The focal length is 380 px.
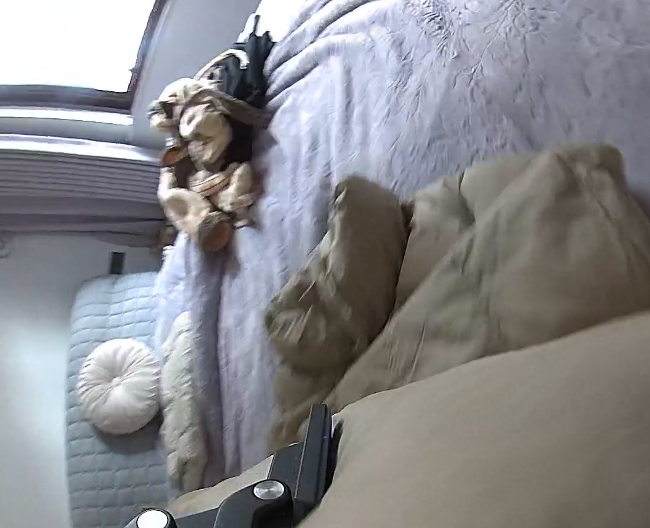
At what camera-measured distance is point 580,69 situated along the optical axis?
0.662 ft

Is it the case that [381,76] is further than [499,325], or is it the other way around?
[381,76]

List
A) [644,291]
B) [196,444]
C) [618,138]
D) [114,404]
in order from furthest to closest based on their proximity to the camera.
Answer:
[114,404] > [196,444] > [618,138] > [644,291]

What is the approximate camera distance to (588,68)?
7.71 inches

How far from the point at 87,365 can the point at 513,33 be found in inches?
60.98

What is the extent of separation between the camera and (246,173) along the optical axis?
0.725 metres

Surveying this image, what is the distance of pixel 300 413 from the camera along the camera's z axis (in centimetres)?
42.4

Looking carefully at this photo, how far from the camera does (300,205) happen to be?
55.0 centimetres

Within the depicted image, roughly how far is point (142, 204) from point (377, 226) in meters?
1.966

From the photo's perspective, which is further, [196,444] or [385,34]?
[196,444]

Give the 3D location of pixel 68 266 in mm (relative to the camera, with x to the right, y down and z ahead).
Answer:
(-1456, -42, 1803)

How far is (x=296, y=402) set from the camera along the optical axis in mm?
428

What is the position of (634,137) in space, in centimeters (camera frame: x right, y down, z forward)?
(18.9, -8.9, 16.9)

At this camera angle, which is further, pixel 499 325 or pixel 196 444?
pixel 196 444

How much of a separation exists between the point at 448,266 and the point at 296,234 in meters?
0.322

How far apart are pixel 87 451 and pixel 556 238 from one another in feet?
5.047

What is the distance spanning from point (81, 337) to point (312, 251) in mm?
1405

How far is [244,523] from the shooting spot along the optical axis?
6.0 cm

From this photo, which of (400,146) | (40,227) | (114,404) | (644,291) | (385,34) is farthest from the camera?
(40,227)

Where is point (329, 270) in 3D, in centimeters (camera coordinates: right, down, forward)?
(0.4, 0.6, 35.3)

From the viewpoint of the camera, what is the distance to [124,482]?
105.3 cm

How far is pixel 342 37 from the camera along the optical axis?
52.0 cm

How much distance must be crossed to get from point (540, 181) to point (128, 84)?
83.00 inches
